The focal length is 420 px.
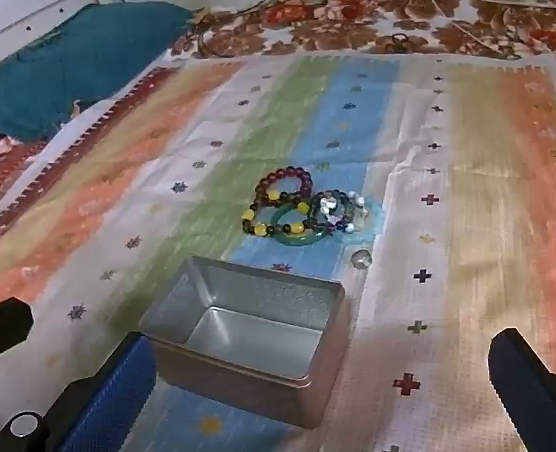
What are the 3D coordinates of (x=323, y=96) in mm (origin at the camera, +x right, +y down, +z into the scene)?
(74, -220, 688)

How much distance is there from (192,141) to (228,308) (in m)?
0.354

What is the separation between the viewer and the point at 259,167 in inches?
22.34

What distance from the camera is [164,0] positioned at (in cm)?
118.8

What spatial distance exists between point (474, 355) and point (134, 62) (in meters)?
0.984

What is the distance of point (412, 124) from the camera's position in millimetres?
573

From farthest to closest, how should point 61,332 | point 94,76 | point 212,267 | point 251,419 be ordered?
point 94,76
point 61,332
point 212,267
point 251,419

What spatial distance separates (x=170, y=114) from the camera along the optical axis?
746 mm

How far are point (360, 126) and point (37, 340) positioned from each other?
0.510 meters

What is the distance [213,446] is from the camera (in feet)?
0.914

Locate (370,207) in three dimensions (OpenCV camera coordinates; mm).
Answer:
(101, -20, 454)

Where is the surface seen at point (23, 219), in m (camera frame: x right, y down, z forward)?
(-0.410, -0.010, 0.581)

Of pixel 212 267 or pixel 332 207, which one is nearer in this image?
pixel 212 267

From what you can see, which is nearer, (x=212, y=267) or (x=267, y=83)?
(x=212, y=267)

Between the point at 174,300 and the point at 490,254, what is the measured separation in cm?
30.0

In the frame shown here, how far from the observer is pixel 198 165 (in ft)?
1.962

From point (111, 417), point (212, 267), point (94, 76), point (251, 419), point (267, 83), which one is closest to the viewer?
point (111, 417)

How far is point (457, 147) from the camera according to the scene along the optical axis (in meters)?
0.511

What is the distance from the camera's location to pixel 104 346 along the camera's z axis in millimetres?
366

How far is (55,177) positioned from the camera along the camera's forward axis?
66.7cm

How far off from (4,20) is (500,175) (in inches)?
50.68

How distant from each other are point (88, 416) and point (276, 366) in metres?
0.266

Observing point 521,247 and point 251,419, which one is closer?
point 251,419
